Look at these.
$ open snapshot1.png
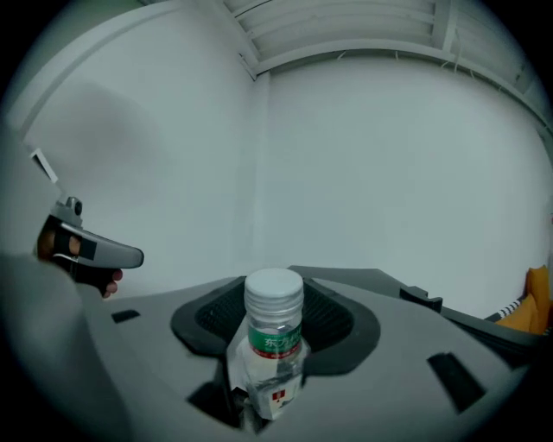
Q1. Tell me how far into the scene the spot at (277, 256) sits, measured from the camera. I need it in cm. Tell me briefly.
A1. It's 63.2 cm away.

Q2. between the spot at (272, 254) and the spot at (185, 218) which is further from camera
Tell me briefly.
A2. The spot at (272, 254) is more distant.

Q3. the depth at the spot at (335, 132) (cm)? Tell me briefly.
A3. It's roughly 60.0 cm from the lens.

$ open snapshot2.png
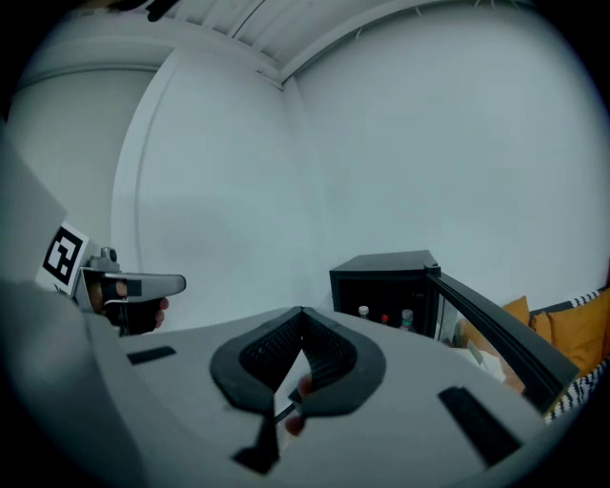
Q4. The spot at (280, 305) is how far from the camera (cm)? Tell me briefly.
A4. That's 77.4 cm.

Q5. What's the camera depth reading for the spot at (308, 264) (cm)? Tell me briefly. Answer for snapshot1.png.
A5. That's 56.7 cm.

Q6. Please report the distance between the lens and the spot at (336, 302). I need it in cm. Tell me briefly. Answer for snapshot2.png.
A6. 55.0 cm.

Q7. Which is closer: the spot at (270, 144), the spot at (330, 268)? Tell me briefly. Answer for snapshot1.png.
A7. The spot at (330, 268), by the look of it.

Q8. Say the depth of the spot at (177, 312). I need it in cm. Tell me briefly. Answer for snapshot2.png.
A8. 40.7 cm, roughly.

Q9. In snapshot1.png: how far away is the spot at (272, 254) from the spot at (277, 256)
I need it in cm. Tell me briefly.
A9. I'd say 3.1 cm.

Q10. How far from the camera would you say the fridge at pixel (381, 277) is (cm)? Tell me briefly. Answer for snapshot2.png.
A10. The fridge at pixel (381, 277) sits about 43.1 cm away.

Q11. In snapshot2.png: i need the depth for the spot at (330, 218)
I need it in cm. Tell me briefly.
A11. Estimated at 92.2 cm.

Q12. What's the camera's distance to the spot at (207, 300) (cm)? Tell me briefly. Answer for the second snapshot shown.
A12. 50.4 cm.

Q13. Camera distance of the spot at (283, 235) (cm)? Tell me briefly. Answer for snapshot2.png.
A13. The camera is 85.6 cm from the spot at (283, 235).

